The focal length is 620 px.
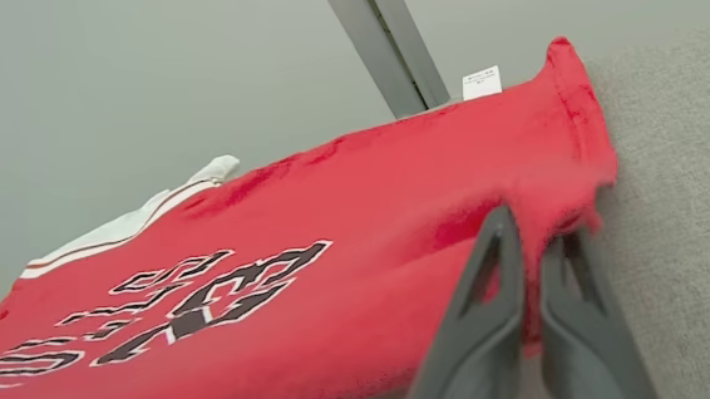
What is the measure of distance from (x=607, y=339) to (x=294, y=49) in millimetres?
714

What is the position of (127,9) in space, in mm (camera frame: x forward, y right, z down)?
(760, -249, -215)

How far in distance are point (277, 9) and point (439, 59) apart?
0.19m

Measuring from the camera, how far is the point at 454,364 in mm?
73

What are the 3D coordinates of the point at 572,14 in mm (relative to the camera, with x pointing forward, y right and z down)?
(654, 241, -210)

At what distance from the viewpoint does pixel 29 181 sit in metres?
0.94

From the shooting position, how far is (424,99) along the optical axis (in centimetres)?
75.8

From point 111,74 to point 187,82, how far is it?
9.0 cm

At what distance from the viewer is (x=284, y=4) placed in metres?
0.72

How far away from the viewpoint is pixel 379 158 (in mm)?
354

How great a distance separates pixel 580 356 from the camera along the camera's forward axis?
0.07 metres

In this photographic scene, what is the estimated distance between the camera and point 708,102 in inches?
10.61

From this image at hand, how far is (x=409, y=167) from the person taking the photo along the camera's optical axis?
12.85 inches

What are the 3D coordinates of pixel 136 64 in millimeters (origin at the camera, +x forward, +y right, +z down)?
(802, -251, -161)

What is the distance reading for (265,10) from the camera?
0.73 meters
